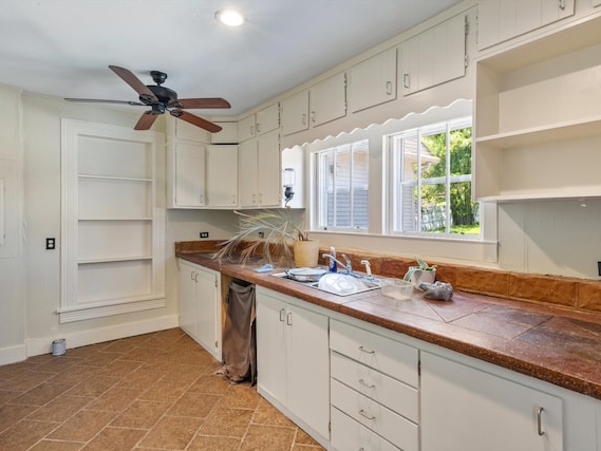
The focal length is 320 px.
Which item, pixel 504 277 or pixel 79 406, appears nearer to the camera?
pixel 504 277

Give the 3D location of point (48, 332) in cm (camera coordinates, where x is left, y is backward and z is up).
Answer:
(253, -320, -107)

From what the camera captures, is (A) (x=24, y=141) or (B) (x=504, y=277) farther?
(A) (x=24, y=141)

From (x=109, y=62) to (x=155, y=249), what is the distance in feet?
6.63

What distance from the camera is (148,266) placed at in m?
3.78

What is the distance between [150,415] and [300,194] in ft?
7.10

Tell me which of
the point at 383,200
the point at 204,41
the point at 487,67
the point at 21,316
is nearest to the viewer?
the point at 487,67

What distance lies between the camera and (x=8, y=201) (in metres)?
2.91

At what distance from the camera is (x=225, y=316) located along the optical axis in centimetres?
287

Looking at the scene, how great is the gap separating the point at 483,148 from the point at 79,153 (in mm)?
3678

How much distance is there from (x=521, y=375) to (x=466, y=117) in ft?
5.27

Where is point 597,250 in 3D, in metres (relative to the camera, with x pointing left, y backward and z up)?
(-1.37, -1.53, -0.12)

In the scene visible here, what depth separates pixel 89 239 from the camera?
3.45m

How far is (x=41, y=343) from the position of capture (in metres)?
3.15

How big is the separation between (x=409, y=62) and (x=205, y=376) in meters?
2.79

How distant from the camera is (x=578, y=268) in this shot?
5.22 ft

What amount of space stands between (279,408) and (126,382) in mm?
1327

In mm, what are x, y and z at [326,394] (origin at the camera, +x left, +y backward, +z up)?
(-145, -1802, -936)

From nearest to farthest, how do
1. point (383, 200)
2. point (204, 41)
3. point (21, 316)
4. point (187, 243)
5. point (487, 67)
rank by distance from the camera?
point (487, 67) → point (204, 41) → point (383, 200) → point (21, 316) → point (187, 243)

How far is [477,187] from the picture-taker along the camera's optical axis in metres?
1.66

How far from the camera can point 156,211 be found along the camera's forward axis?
373 centimetres

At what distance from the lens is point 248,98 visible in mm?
3216

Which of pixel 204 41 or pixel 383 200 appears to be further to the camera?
pixel 383 200
